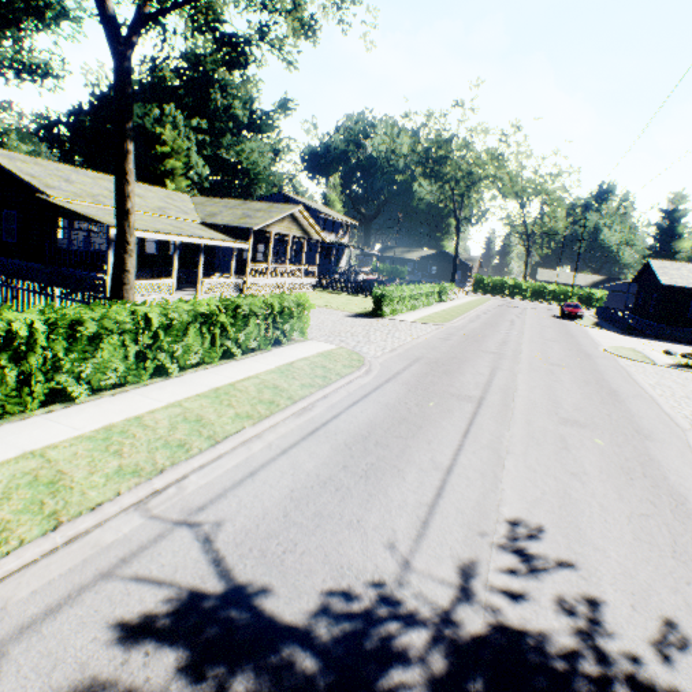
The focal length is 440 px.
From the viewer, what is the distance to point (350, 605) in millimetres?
4677

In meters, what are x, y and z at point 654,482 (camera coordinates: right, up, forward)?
(5.89, -2.57, 8.28)

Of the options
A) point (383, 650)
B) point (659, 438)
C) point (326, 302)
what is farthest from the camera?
point (326, 302)

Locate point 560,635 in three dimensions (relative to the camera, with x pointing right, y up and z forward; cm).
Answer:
(217, -290, 456)

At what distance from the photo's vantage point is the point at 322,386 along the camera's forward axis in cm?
1141

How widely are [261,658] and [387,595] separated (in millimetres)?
1432

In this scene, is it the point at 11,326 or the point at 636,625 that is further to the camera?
the point at 11,326

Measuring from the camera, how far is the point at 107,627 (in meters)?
4.19

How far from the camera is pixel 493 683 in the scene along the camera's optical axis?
3.99 meters

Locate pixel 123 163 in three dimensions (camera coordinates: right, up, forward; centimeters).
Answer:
(-658, 546, 1296)

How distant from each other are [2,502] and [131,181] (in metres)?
10.5

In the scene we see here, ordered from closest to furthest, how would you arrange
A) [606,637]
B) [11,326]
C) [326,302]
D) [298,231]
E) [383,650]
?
[383,650] < [606,637] < [11,326] < [326,302] < [298,231]

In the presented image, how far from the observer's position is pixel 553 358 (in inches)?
777

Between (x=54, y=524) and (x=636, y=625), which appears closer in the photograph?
(x=636, y=625)

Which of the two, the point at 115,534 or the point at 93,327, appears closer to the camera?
the point at 115,534

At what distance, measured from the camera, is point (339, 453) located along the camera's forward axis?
8.03m

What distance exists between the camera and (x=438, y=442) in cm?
897

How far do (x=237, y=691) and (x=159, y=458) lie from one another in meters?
3.91

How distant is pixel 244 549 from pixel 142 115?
62244 mm

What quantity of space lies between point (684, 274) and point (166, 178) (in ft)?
178

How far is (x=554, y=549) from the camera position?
593cm

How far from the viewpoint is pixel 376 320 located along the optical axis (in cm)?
2507

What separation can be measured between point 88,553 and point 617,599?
5940 millimetres
